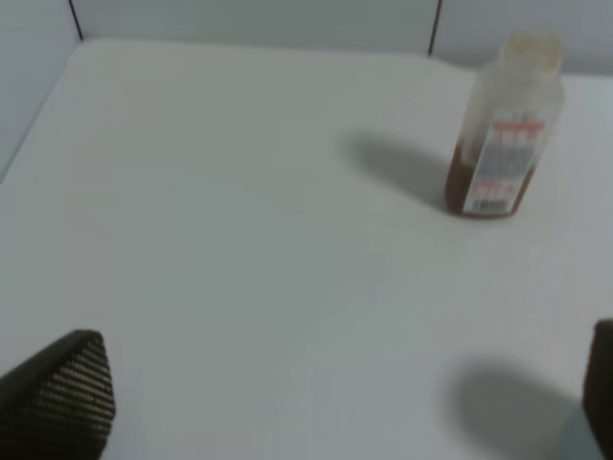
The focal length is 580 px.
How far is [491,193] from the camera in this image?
0.464 metres

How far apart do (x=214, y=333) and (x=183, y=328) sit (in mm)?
22

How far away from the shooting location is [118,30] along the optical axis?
0.680 metres

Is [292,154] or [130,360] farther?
[292,154]

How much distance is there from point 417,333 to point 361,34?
1.280 ft

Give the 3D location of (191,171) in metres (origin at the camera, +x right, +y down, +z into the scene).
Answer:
(-0.103, -0.050, 0.525)

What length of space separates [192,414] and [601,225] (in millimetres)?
356

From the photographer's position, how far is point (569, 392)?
374mm

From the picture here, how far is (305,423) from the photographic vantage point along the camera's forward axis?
355 millimetres

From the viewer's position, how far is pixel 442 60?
2.204 ft

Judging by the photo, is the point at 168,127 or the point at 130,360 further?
the point at 168,127

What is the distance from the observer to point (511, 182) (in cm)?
45.5

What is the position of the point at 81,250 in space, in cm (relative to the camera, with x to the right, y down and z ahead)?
(-17.2, 1.8, 45.2)

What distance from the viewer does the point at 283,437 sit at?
349mm

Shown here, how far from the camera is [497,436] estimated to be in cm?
35.2

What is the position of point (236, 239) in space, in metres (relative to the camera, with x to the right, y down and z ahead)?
(-0.055, 0.010, 0.465)

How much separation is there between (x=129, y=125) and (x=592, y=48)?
50.0cm

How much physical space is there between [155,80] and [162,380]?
37.1 centimetres

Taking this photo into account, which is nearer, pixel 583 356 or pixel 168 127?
pixel 583 356

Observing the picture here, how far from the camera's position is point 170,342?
0.395 meters

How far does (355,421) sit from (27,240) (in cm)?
28.9
